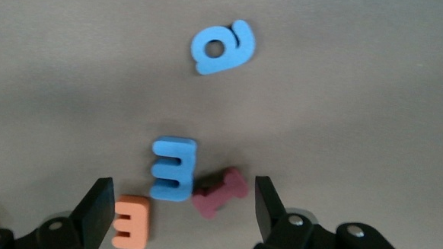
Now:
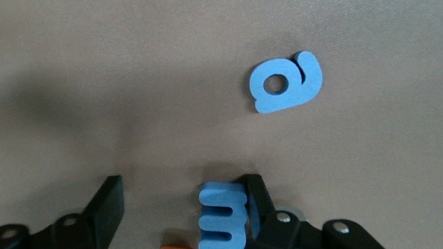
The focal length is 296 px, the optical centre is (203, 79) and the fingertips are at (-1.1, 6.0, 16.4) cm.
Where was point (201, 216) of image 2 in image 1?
[154, 164]
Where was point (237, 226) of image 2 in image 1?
[185, 175]
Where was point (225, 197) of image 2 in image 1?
[176, 149]
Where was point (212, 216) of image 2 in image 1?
[164, 165]
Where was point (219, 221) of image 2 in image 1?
[169, 170]
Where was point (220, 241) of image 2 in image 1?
[169, 188]
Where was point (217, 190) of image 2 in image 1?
[168, 143]
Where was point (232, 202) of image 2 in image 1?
[181, 154]
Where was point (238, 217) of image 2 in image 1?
[186, 167]
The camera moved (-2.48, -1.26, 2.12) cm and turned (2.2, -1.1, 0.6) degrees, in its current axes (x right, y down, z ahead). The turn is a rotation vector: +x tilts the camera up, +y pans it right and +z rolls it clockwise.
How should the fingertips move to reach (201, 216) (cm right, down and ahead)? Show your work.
Same point in image 1: (154, 164)
Lens distortion: small
With the camera's turn undone = (154, 164) rotated by (-2.2, 1.1, -0.6) degrees = (160, 177)
Parallax in x = 160 - 201 = -41 px
Pixels from centre = 160 - 203 = -43 px
Depth = (focal length * move right - pixels from centre * move ahead) / parallax = (296 * (-2.48) - (-43) * 2.12) / (-41) = (-734.08 - (-91.16)) / (-41) = -642.92 / (-41) = 15.7 cm
Right of the camera = (x - centre x) * depth / focal length = (201 - 203) * 15.7 / 296 = -0.1 cm
Down from the camera = (y - centre y) * depth / focal length = (216 - 79) * 15.7 / 296 = 7.3 cm
From the fingertips = (right, down, depth) - fingertips = (-0.1, 7.3, 15.7) - (-1.1, 6.0, 16.4) = (1.0, 1.3, -0.7) cm
Between the fingers? maybe
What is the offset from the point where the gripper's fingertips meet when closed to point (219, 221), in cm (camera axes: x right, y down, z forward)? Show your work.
Same point in image 1: (169, 170)
Lens distortion: small
With the camera's turn undone = (169, 170) rotated by (-2.2, 1.1, -0.6) degrees = (175, 183)
Parallax in x = 175 - 219 = -44 px
Pixels from centre = 175 - 203 = -28 px
Depth = (focal length * move right - pixels from centre * move ahead) / parallax = (296 * (-2.48) - (-28) * 2.12) / (-44) = (-734.08 - (-59.36)) / (-44) = -674.72 / (-44) = 15.3 cm
Right of the camera = (x - centre x) * depth / focal length = (219 - 203) * 15.3 / 296 = 0.8 cm
Down from the camera = (y - centre y) * depth / focal length = (221 - 79) * 15.3 / 296 = 7.3 cm
From the fingertips = (right, down, depth) - fingertips = (0.8, 7.3, 15.3) - (-1.1, 6.0, 16.4) = (1.9, 1.3, -1.1) cm
Between the fingers? maybe
